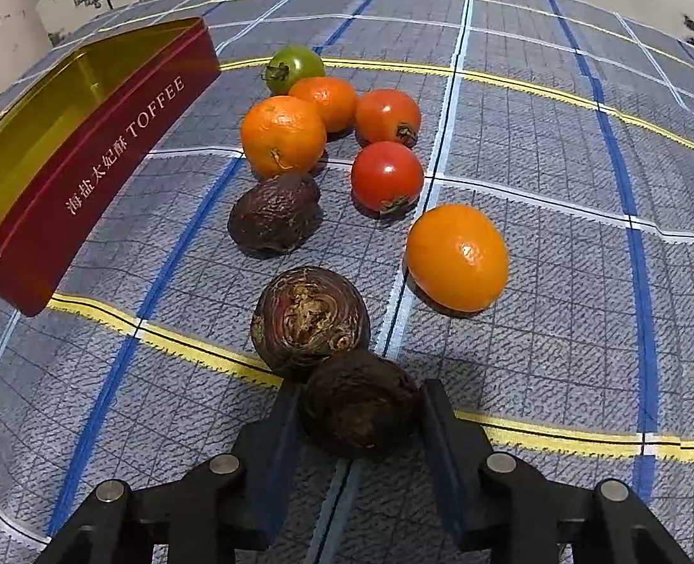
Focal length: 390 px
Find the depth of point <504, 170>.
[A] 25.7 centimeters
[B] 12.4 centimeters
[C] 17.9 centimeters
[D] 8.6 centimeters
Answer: [C]
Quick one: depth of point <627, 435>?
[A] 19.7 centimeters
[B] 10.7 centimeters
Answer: [B]
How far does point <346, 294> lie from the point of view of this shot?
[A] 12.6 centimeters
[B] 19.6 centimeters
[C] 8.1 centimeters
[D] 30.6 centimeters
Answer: [A]
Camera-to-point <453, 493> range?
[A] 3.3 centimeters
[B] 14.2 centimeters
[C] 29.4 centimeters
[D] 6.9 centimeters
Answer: [D]
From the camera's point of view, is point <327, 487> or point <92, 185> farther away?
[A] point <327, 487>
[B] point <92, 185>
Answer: [B]
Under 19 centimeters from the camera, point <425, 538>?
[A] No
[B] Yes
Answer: [B]
